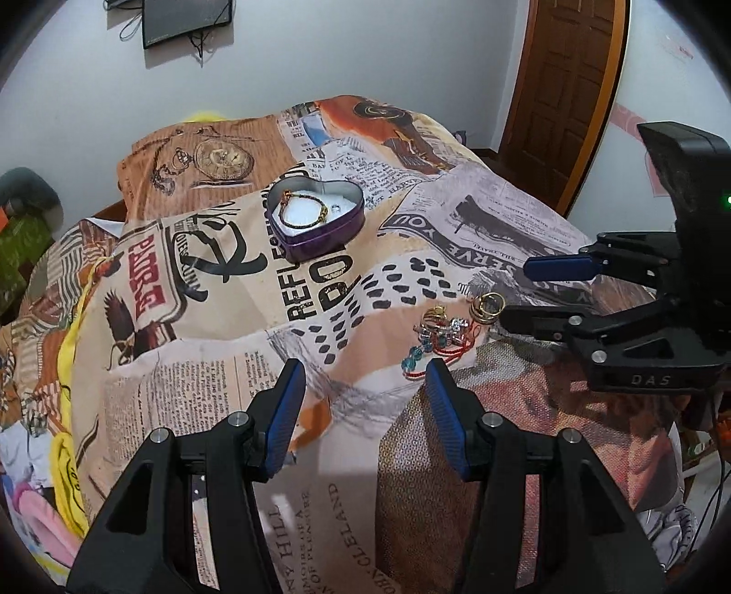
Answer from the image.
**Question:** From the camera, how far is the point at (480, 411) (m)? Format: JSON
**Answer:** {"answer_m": 0.079}

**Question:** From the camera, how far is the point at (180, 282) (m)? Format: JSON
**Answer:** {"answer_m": 0.225}

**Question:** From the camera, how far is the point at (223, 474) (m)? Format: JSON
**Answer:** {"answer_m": 0.053}

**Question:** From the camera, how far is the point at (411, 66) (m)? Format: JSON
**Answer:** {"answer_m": 1.190}

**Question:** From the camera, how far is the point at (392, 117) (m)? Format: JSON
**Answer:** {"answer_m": 0.611}

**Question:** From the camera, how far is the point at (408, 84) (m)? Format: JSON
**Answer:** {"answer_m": 1.287}

